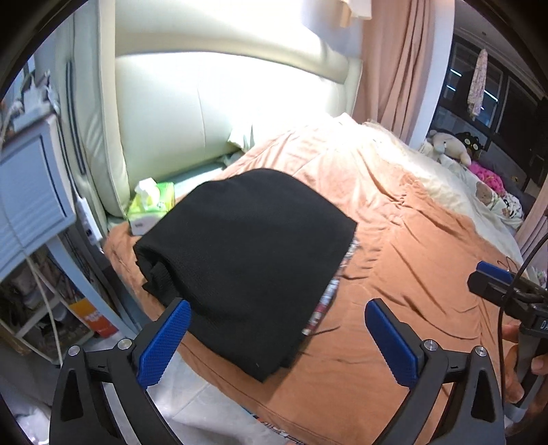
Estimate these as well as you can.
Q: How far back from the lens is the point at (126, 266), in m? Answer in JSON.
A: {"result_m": 0.310}
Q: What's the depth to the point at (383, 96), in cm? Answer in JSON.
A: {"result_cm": 111.4}
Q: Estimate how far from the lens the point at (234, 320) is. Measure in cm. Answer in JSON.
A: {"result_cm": 19.1}
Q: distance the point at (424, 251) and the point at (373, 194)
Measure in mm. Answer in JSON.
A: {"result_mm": 246}
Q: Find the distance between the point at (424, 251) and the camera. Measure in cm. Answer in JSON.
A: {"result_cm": 49.7}
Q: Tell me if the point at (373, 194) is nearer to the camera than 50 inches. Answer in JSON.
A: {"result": true}
